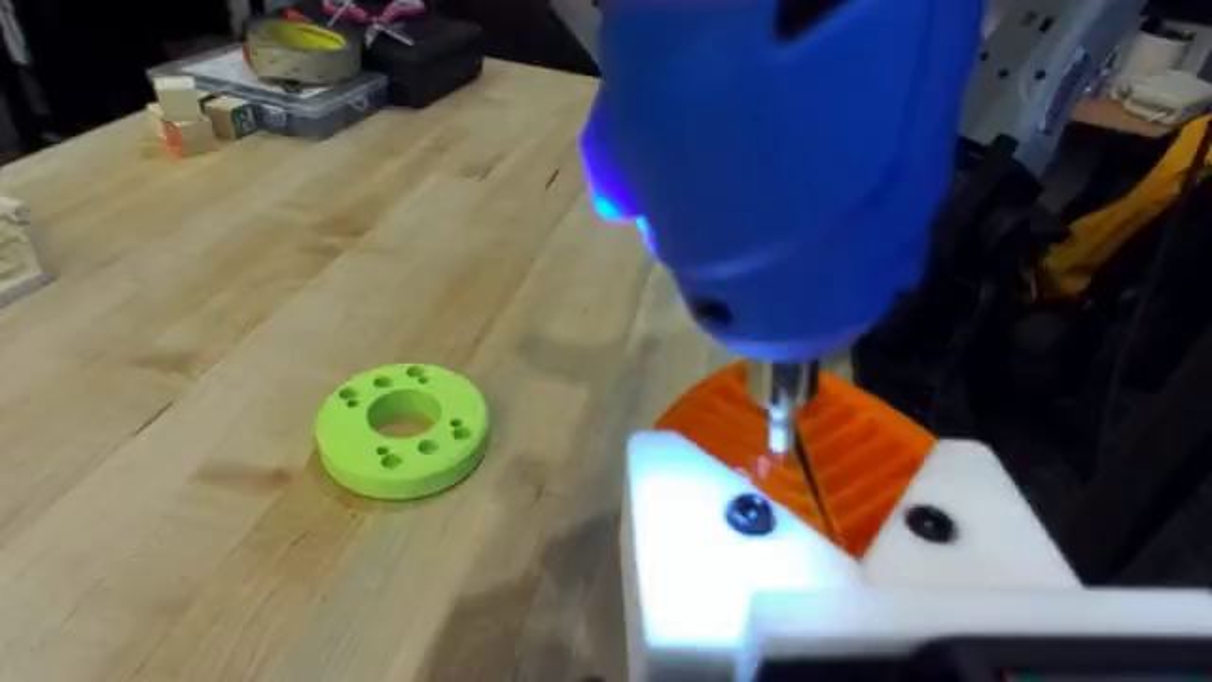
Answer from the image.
Input: Give me the width of the green disc, please.
Output: 3.3 inches wide.
Input: What's the depth to the green disc?
Output: That's 13.5 inches.
